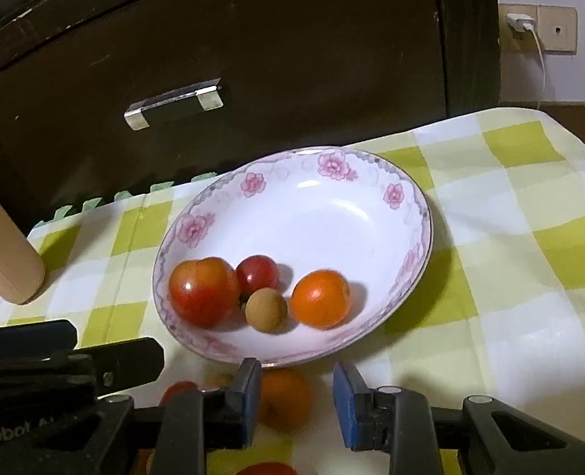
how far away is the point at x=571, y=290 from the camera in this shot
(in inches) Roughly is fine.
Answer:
8
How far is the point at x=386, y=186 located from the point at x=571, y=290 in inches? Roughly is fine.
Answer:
6
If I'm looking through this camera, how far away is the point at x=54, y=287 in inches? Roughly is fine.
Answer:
14
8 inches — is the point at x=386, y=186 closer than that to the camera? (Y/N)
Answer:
N.
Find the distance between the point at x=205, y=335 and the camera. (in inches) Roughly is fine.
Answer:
9
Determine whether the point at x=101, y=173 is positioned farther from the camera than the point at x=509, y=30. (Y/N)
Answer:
N.
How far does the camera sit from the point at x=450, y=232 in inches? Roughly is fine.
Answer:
11
